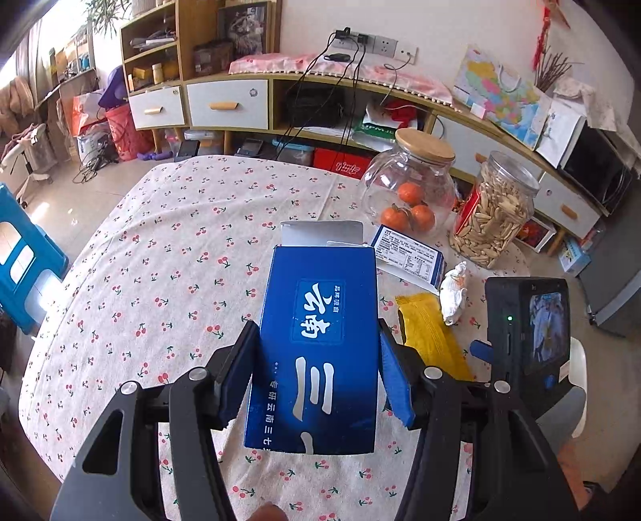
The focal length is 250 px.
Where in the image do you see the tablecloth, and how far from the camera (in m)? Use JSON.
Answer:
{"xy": [168, 248], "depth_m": 0.283}

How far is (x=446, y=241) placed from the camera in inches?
13.14

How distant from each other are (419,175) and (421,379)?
0.268 m

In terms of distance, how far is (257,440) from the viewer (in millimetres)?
81

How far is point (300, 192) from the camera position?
0.360 m

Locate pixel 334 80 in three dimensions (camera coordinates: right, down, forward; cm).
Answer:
(5.8, -57.5, 61.3)

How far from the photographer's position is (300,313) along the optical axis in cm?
11.3

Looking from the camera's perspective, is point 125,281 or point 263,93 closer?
point 125,281

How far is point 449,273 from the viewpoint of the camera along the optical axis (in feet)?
0.889

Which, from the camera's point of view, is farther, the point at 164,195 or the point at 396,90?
the point at 396,90

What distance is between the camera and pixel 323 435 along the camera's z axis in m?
0.083

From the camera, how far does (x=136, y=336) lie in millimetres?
209

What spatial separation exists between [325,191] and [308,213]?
5.8 cm

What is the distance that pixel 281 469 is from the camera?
15.5cm

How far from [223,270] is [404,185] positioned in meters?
0.241

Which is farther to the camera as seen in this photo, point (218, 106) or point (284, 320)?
point (218, 106)

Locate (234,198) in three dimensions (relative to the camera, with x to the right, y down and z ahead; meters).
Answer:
(-0.122, -0.101, 0.349)

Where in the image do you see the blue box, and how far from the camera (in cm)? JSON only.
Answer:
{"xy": [321, 340], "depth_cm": 10.6}

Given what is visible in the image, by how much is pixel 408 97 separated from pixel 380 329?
0.779m
